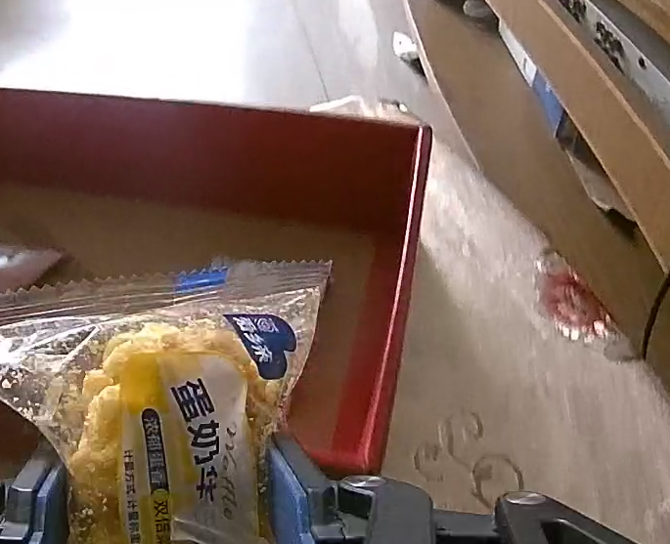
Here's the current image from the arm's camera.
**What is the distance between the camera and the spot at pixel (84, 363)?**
12 centimeters.

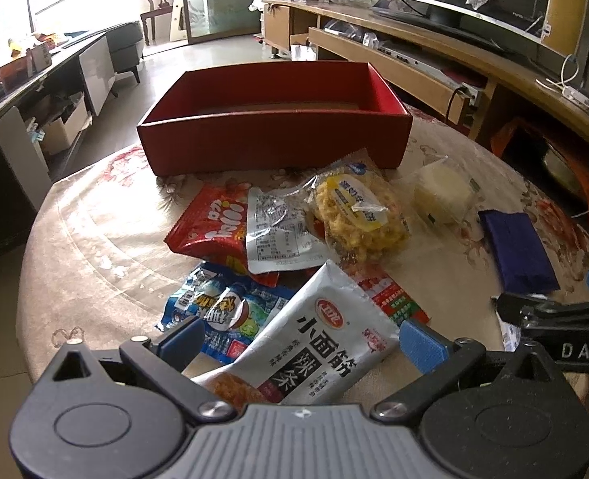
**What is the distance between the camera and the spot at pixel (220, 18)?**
211 centimeters.

